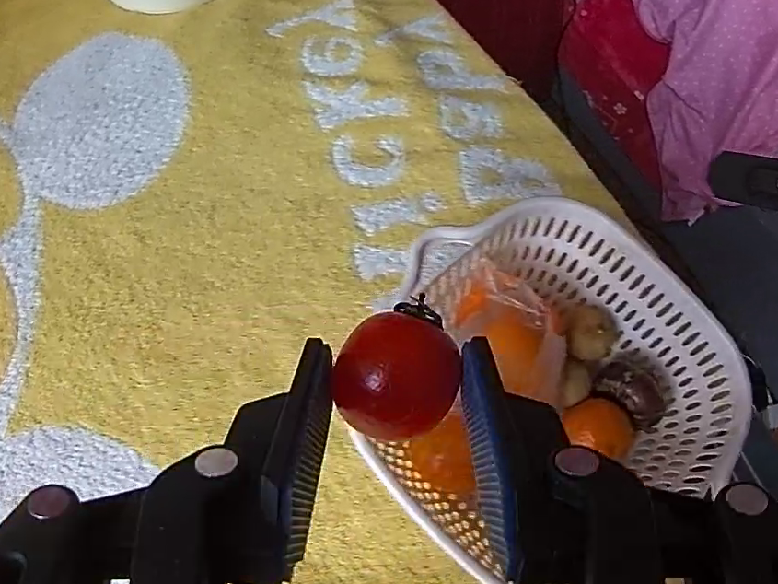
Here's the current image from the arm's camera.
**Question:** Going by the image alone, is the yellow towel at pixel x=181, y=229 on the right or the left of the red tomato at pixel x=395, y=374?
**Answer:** left

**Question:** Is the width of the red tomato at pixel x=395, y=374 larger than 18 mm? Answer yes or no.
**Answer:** Yes

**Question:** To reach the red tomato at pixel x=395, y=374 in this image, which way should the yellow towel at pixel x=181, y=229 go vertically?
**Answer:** down

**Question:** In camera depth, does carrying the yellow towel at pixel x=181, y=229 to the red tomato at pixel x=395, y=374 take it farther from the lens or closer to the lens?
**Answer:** closer

